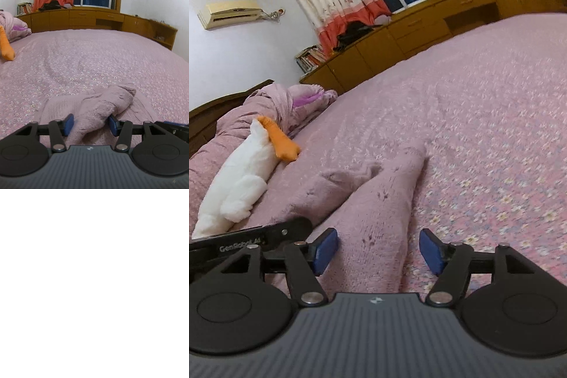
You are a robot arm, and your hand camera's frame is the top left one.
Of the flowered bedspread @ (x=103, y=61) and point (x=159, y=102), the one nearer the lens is point (x=159, y=102).
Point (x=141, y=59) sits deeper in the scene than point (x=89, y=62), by 8.5 cm.
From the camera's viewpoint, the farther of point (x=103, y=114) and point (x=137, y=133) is point (x=103, y=114).
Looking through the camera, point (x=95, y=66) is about 40.8 cm away.
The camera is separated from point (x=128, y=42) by 79.6 cm.
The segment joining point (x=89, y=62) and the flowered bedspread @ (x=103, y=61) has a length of 6.5 cm.
